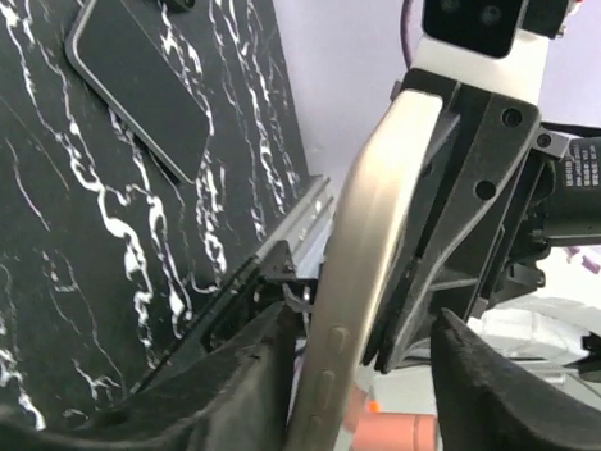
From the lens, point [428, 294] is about 20.4 cm away.
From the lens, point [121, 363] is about 38.8 cm away.
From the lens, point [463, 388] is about 8.8 cm away.
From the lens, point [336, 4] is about 68.9 cm away.
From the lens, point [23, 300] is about 32.0 cm away.
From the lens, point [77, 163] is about 36.6 cm away.
